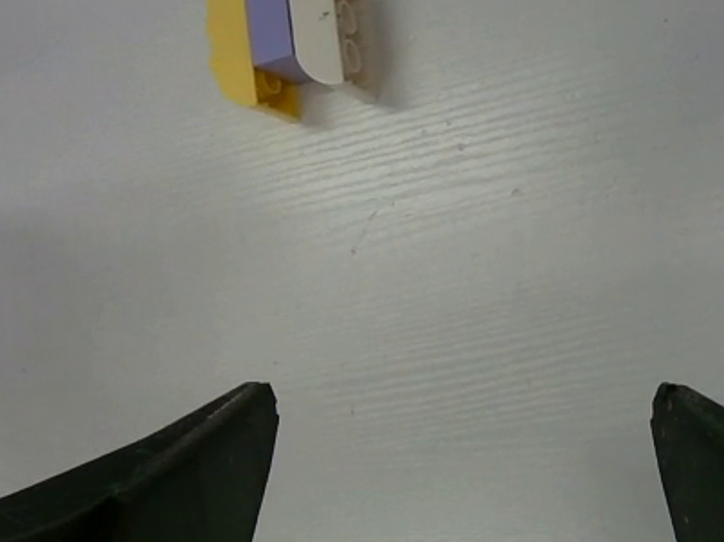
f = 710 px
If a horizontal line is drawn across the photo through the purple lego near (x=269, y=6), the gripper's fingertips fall below it.
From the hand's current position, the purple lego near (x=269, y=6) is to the left.
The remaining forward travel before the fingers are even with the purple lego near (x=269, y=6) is 0.185 m.
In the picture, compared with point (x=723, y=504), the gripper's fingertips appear higher.
